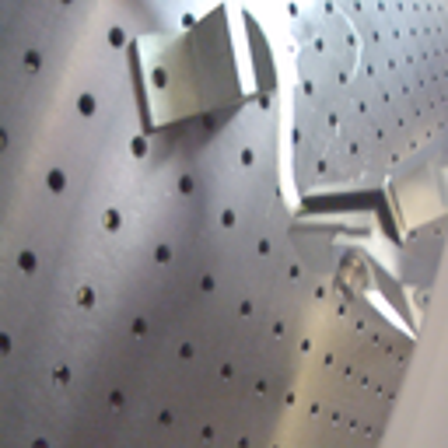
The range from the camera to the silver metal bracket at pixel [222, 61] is 5.6 in.
